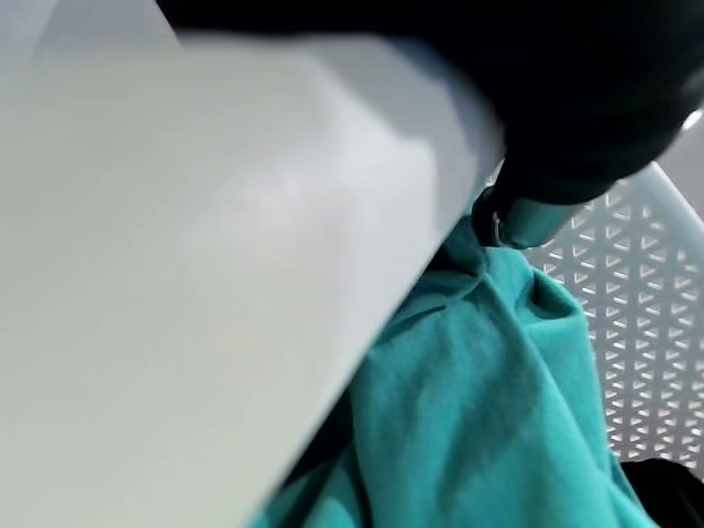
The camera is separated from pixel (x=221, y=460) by 50 millimetres.
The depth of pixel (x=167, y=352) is 36 millimetres.
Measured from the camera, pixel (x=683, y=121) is 48 millimetres away.
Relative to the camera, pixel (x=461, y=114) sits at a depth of 55 millimetres.
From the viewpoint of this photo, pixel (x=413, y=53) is 51 millimetres away.
